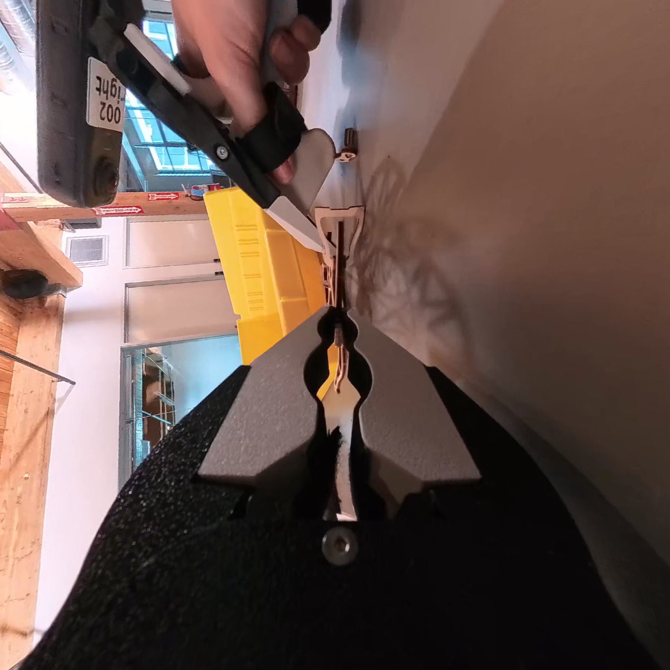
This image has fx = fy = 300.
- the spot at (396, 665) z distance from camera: 3.7cm
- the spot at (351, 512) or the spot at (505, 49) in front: the spot at (505, 49)
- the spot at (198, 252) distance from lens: 465.2cm
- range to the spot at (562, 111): 6.7cm
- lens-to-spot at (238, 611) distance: 4.2cm
